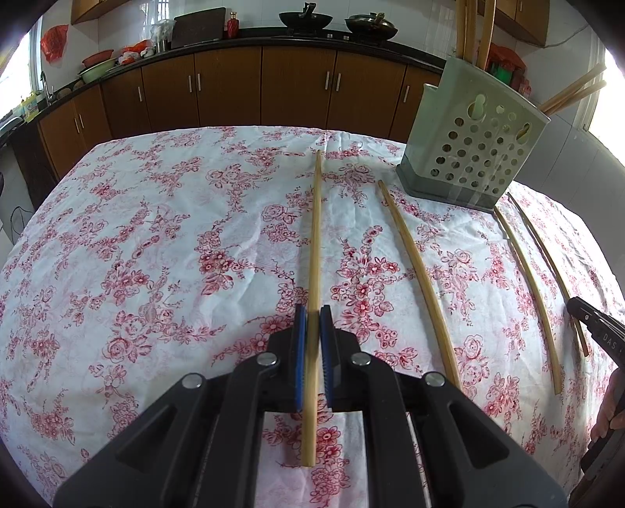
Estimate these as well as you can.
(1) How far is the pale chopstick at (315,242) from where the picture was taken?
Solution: Around 16.5 cm
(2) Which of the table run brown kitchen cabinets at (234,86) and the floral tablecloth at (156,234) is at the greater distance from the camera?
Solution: The table run brown kitchen cabinets
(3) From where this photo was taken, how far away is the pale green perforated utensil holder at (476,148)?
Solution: Around 16.9 cm
